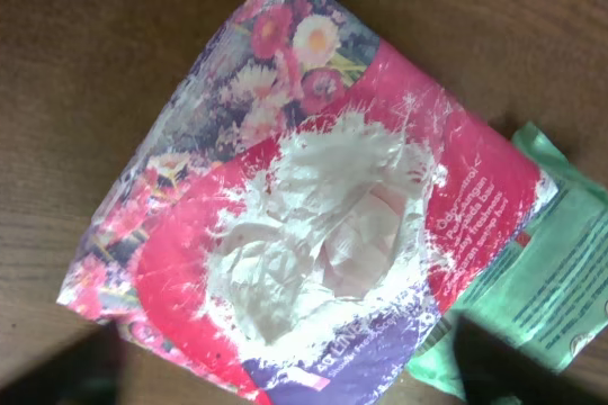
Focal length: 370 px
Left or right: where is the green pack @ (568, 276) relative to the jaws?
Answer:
Right.
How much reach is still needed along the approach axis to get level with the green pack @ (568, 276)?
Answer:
56 mm.
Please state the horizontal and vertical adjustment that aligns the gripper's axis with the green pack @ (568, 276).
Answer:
Right by 121 mm / down by 25 mm.
